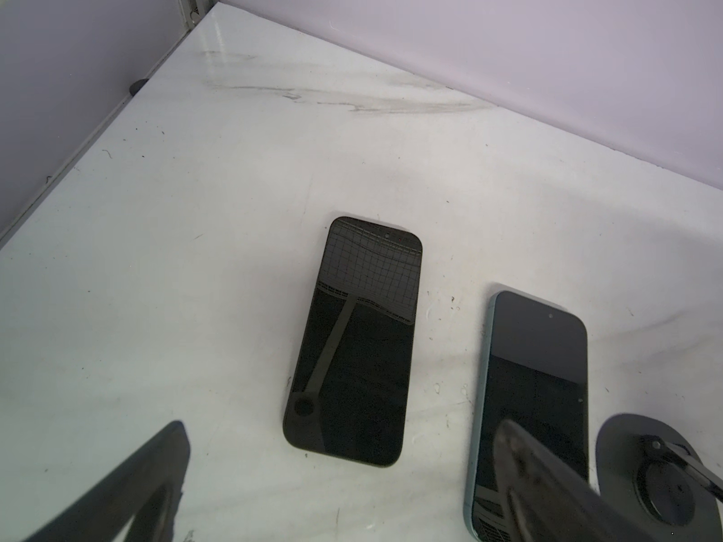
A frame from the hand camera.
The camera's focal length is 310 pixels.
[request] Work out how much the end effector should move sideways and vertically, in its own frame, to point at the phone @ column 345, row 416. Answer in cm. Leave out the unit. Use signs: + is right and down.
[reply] (0.2, 7.1)
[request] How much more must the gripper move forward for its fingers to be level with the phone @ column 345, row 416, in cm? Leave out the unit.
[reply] 6.6
